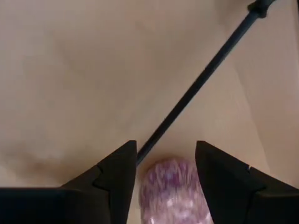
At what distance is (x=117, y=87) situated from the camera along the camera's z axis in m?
0.14

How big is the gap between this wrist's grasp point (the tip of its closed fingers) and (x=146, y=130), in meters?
0.05

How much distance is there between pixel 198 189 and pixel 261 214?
3.89 inches

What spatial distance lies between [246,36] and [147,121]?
8.9 cm

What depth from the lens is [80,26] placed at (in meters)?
0.12

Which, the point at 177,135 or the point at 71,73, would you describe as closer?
the point at 71,73

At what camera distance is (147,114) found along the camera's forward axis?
0.15 m

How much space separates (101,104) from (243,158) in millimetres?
134

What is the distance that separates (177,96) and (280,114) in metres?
0.09

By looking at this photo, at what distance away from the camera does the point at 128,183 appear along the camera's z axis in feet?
0.27

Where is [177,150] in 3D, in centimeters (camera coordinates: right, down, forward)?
(2.3, 3.2, 16.7)

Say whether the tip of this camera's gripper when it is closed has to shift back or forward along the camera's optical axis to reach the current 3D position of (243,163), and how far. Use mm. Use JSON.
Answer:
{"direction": "back", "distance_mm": 33}

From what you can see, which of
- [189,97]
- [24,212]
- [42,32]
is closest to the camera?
[24,212]

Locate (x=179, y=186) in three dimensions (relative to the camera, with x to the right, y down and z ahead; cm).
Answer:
(2.2, 5.5, 14.6)

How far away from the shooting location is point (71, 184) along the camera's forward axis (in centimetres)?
6.0

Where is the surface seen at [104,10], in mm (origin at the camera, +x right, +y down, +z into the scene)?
(-26, -58, 115)

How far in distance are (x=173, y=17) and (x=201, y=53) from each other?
29 millimetres

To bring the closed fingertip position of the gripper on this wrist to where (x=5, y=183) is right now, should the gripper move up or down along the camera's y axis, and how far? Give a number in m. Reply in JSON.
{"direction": "down", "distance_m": 0.038}

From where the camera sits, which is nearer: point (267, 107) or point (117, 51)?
point (117, 51)

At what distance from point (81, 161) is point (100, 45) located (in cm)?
9.2

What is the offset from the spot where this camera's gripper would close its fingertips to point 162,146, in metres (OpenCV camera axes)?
(0.002, 0.007, 0.054)

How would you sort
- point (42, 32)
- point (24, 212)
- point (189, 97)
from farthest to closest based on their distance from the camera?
point (189, 97), point (42, 32), point (24, 212)

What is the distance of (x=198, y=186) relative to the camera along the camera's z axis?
0.489 ft

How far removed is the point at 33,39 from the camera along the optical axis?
0.12m

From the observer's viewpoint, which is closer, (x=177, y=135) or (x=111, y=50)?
(x=111, y=50)

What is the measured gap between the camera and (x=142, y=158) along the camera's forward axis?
0.16 m

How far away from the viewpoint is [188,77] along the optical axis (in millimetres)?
140
